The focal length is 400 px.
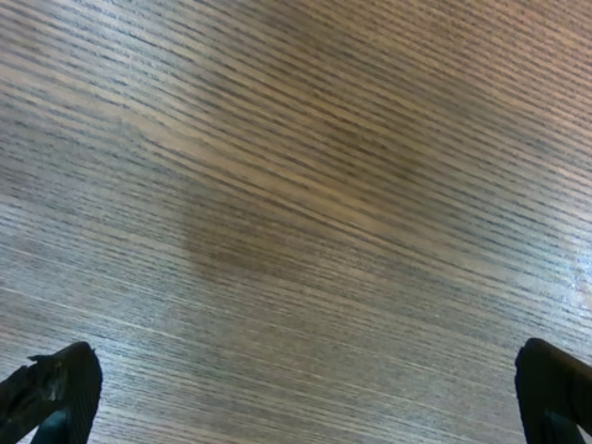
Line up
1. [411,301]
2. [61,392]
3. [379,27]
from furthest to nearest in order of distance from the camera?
1. [411,301]
2. [379,27]
3. [61,392]

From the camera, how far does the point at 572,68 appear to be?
0.397 ft

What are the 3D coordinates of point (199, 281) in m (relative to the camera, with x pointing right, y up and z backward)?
(-0.032, -0.020, -0.135)

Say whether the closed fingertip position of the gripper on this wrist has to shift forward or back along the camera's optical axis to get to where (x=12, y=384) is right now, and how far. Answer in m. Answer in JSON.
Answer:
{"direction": "back", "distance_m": 0.023}

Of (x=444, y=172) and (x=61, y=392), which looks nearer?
(x=61, y=392)

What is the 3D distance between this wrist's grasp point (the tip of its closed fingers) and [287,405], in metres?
0.062

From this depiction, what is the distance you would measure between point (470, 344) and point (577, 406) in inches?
2.91

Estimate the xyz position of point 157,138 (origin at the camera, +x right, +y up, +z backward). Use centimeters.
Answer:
(-4.2, 2.5, -12.4)

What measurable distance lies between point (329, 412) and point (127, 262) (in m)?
0.091

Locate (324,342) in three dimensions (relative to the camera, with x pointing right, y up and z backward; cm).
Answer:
(1.0, -4.3, -14.1)

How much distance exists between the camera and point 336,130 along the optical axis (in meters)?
0.124

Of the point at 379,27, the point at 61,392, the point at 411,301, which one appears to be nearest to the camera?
the point at 61,392

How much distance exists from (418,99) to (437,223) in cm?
4.1

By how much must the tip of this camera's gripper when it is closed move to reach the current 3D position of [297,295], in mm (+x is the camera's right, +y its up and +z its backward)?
(-1, 9, -42)

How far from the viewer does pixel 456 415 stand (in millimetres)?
150

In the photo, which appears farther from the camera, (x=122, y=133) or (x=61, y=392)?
(x=122, y=133)

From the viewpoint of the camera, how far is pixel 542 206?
13.1 cm

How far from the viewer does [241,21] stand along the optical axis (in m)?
0.116

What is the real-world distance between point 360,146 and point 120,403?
124 mm

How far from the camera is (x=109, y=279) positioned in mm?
134

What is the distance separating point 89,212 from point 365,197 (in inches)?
3.48

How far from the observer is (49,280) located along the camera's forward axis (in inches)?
5.26

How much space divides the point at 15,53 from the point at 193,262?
0.080 meters

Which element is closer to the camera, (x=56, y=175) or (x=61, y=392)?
(x=61, y=392)

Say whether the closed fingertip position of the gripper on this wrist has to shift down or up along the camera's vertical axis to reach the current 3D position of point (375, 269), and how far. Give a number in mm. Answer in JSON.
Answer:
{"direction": "up", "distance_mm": 18}

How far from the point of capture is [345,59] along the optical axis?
119 mm

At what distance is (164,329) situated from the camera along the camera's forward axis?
0.139m
